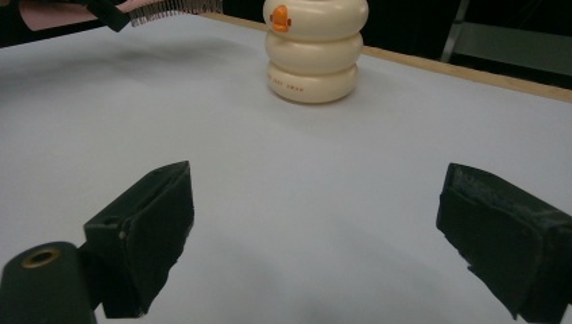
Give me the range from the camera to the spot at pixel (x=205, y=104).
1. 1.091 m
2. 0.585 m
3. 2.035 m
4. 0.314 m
4. 0.314 m
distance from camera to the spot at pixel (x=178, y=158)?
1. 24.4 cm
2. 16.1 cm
1. 24.4 cm
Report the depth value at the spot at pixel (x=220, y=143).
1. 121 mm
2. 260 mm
2. 260 mm
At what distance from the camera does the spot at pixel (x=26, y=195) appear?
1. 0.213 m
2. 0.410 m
1. 0.213 m
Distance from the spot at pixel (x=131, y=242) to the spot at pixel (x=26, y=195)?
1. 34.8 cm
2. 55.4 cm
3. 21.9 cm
3. 21.9 cm
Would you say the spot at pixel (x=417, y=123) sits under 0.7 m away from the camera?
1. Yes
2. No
1. Yes
